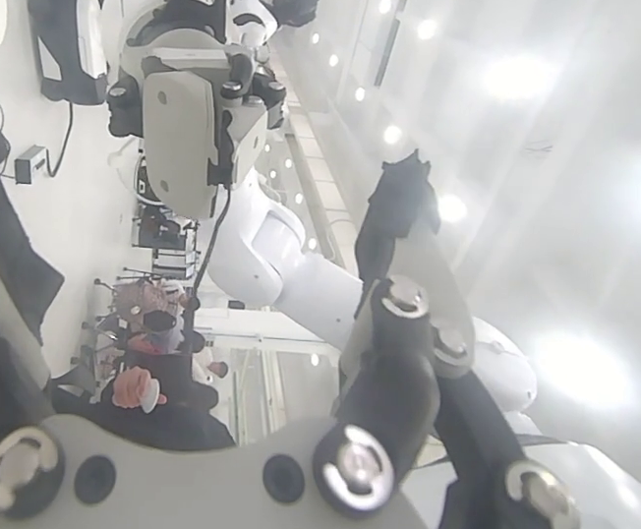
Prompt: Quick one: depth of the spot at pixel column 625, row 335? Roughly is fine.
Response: 444 cm.

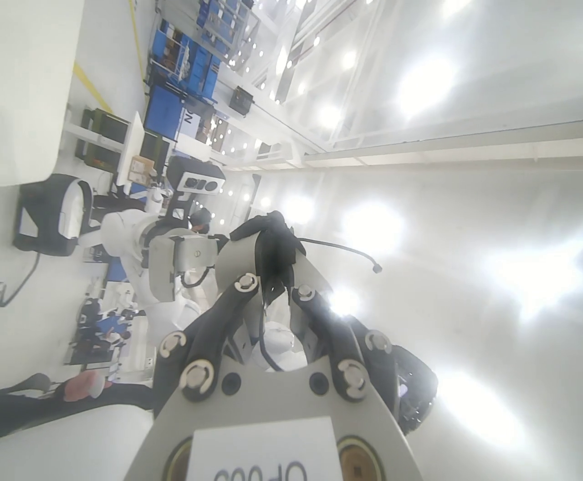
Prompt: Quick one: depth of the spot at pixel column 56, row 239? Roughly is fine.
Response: 170 cm.

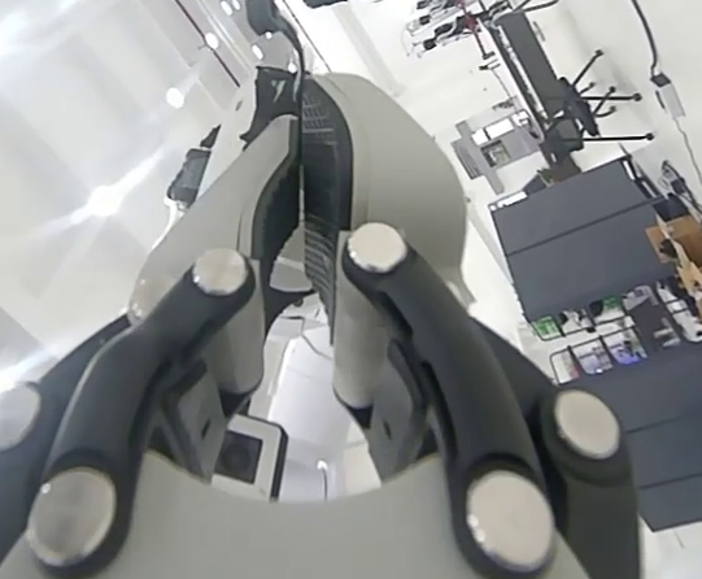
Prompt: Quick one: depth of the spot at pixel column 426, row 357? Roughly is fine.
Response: 8 cm.

